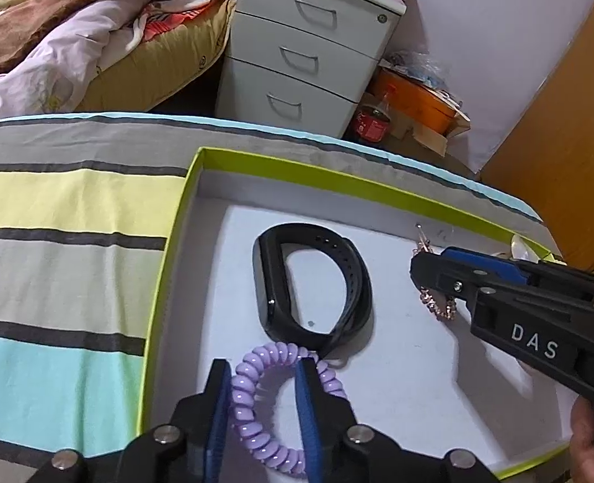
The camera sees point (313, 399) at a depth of 9 cm.
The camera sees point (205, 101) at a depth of 103 cm.
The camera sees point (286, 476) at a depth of 11 cm.
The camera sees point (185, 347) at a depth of 13 cm.
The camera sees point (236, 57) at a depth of 82 cm.
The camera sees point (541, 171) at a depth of 85 cm.
